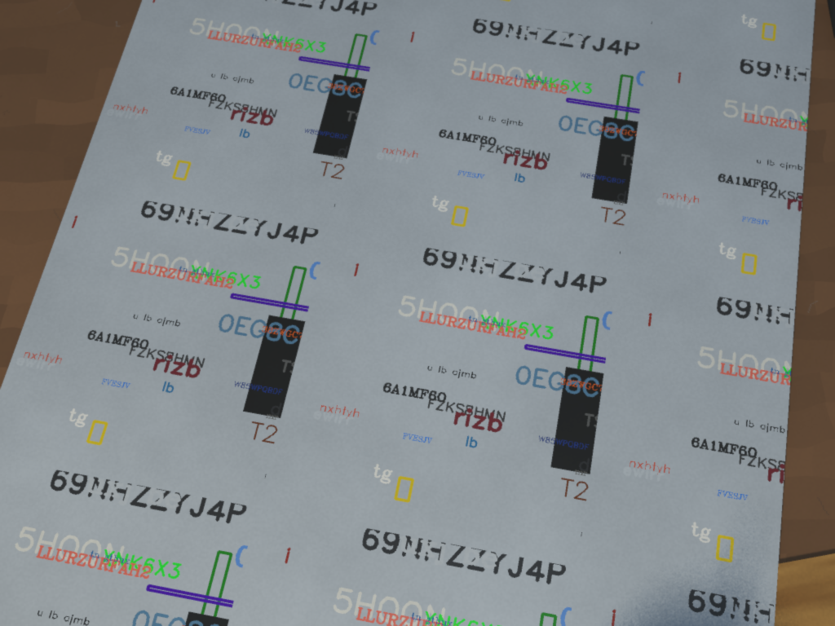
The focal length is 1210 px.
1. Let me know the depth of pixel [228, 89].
14.6 inches
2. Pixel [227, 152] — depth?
14.2 inches
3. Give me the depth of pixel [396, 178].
14.1 inches
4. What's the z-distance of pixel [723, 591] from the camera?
12.0 inches
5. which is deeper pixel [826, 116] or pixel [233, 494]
pixel [826, 116]
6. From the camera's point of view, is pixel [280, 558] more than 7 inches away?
yep
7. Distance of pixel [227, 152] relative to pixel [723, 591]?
7.4 inches
